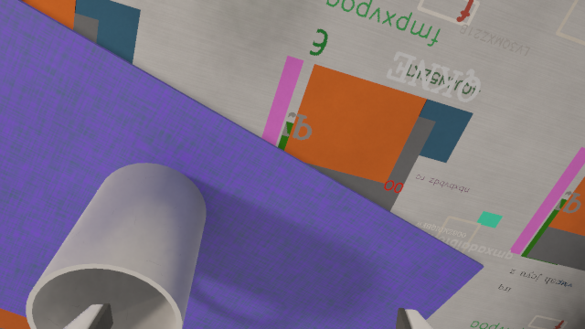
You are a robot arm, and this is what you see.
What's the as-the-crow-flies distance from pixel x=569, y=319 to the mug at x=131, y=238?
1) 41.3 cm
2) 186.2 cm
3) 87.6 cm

1

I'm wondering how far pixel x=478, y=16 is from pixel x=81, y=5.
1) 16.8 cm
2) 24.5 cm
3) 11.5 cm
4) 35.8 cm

2

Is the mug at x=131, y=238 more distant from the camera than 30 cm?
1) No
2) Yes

1

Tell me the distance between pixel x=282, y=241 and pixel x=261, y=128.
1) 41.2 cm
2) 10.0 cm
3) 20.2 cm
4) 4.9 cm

2

